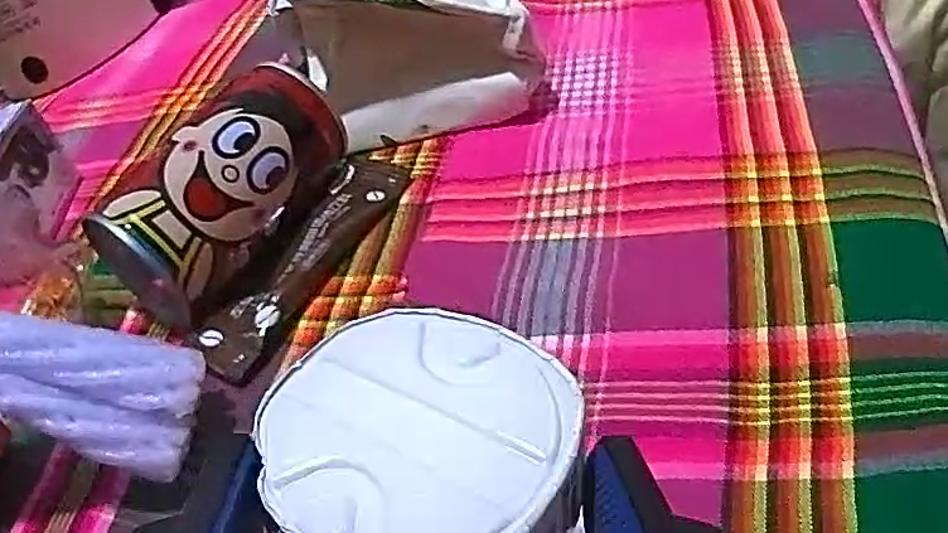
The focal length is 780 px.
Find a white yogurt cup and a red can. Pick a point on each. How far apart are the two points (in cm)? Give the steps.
White yogurt cup: pixel (424, 442), depth: about 10.6 cm
Red can: pixel (256, 153), depth: about 24.1 cm
Offset in the image plane: about 7.9 cm
Depth offset = 24.1 - 10.6 = 13.5 cm
Distance = sqrt(offset in the image plane^2 + depth offset^2) = sqrt(7.9^2 + 13.5^2) = 15.6 cm
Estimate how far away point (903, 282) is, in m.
0.17
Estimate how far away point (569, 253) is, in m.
0.22
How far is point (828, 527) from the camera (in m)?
0.14
